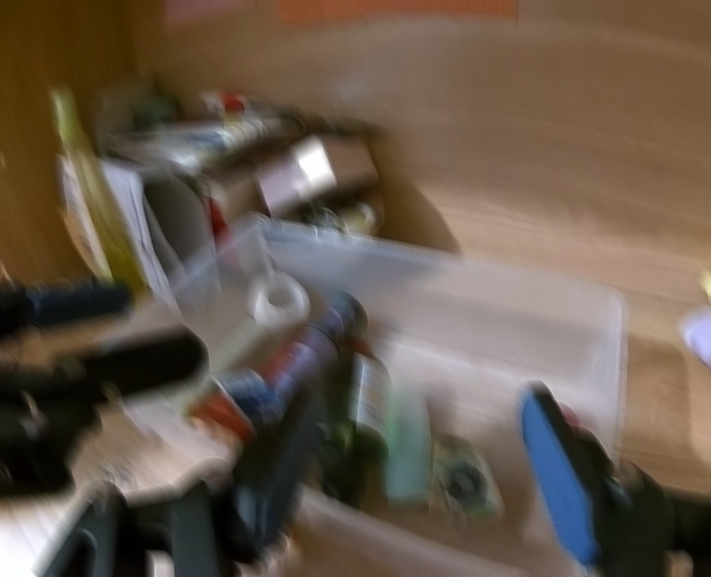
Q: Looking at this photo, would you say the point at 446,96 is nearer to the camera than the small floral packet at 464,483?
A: No.
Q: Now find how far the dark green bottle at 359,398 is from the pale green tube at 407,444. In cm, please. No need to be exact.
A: Around 4 centimeters.
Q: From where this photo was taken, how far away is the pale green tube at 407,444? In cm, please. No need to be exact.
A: Around 20 centimeters.
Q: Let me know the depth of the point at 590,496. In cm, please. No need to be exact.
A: Around 6 centimeters.
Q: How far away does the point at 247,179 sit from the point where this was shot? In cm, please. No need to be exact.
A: Around 33 centimeters.
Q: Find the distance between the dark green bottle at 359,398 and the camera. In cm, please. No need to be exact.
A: Around 20 centimeters.
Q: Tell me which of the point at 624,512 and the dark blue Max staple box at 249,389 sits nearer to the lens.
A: The point at 624,512.
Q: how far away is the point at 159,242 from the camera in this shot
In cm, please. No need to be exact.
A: Around 31 centimeters.
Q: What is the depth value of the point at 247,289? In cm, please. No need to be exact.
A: Around 30 centimeters.
